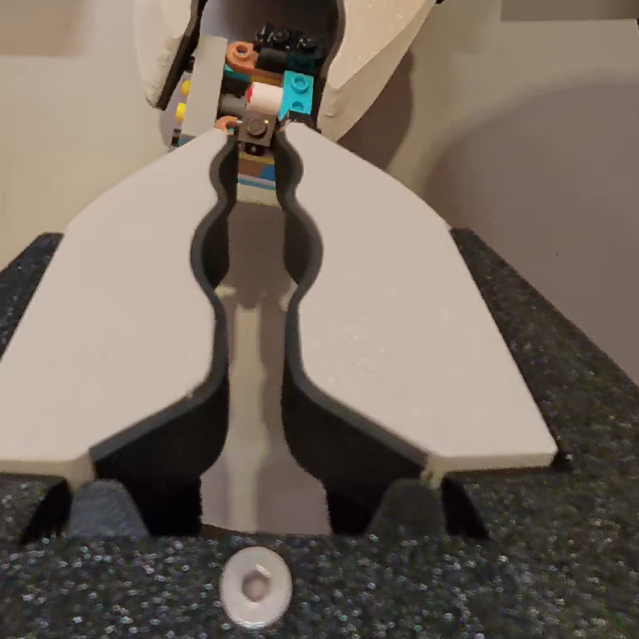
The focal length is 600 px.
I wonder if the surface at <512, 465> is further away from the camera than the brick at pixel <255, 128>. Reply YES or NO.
NO
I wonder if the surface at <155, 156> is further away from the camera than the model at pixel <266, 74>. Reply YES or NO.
YES
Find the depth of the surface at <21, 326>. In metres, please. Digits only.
0.077
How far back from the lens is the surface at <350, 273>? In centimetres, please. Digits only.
8.9
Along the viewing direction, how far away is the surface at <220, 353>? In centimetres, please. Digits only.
7.8
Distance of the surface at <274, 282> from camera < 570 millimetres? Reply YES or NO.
YES
